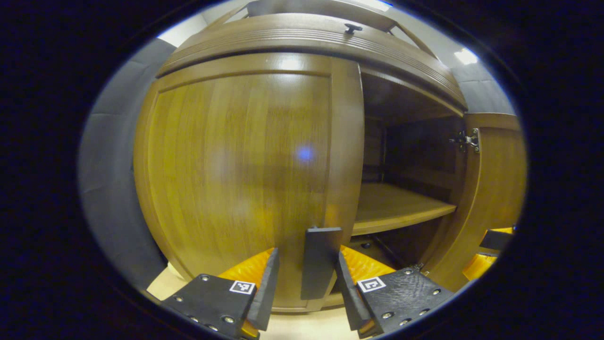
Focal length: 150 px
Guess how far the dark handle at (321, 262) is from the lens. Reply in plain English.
Relative to the camera, the dark handle at (321, 262) sits at a depth of 9.3 cm.

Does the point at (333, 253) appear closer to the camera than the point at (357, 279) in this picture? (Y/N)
N

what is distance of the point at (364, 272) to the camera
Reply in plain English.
The estimated depth of the point at (364, 272) from the camera is 6.5 cm.

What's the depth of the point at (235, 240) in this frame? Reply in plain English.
Relative to the camera, the point at (235, 240) sits at a depth of 9.8 cm.

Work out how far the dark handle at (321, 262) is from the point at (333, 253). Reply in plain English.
The real-world distance between the dark handle at (321, 262) and the point at (333, 253) is approximately 1.3 cm.

